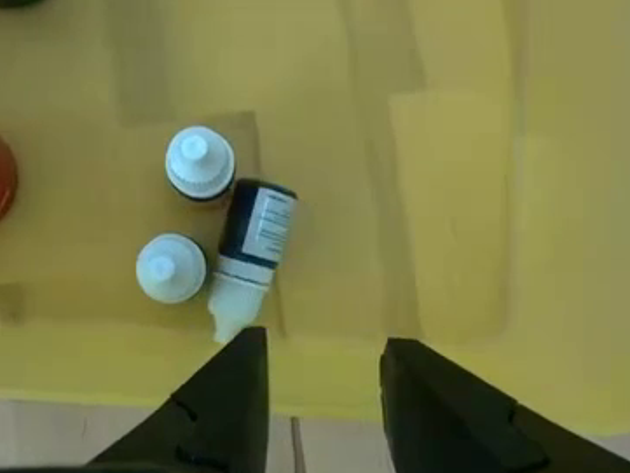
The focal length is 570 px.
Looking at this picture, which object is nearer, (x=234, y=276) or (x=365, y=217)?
(x=234, y=276)

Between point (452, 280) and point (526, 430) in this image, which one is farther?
point (452, 280)

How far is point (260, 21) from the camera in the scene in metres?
0.18

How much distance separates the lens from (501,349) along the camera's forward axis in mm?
186

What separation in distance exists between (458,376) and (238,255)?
0.281 ft

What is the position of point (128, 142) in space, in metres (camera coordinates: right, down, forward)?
(-0.059, -0.030, 0.177)

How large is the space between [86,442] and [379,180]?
0.407 ft

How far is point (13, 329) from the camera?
168mm

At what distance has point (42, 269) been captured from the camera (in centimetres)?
17.0

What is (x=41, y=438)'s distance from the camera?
0.17 m

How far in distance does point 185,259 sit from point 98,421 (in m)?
0.07

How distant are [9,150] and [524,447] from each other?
16.5cm

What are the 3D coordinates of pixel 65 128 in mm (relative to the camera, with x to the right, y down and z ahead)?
(-79, -34, 174)

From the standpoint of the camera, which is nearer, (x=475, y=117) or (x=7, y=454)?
(x=7, y=454)

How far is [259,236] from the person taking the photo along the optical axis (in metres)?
0.16

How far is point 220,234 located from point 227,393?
0.09 meters

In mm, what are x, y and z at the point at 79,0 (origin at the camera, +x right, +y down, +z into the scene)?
(-75, -75, 178)

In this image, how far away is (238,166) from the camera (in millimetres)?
181

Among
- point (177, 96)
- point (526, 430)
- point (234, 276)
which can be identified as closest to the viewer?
point (526, 430)

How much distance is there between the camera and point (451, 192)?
0.621 ft

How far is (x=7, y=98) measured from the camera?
0.17 meters

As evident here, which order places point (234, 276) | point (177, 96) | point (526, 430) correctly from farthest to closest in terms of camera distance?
point (177, 96) → point (234, 276) → point (526, 430)

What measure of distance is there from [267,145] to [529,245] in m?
0.09
